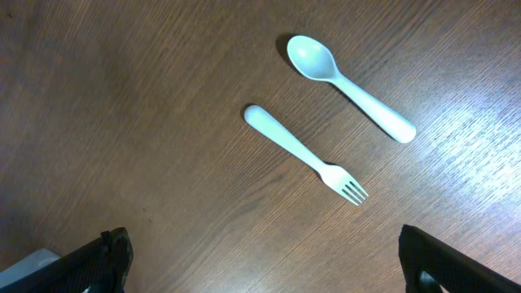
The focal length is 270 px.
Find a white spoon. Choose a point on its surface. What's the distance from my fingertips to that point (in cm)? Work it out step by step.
Where the fingertips would meet: pixel (257, 242), depth ~ 9.5 cm
White spoon: pixel (310, 55), depth ~ 25.7 cm
Forward = object depth - fingertip depth = 25.7 - 9.5 = 16.2 cm
Right of the fingertips ~ 5.1 cm
Down from the fingertips ~ -12.3 cm
Straight-line distance = sqrt(forward**2 + right**2 + down**2) = sqrt(16.2**2 + 5.1**2 + (-12.3)**2) = 21.0 cm
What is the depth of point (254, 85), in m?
0.279
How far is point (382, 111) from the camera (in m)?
0.265
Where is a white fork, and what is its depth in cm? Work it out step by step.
Position in the image: (335, 176)
Edges: (245, 109), (364, 199)
Span in the image = sqrt((364 - 245)**2 + (199 - 109)**2) = 149 px
Real span ~ 16.8 cm
Distance from the camera = focal length * real span / span in the image = 270 * 16.8 / 149 = 30.4 cm
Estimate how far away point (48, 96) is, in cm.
30.6
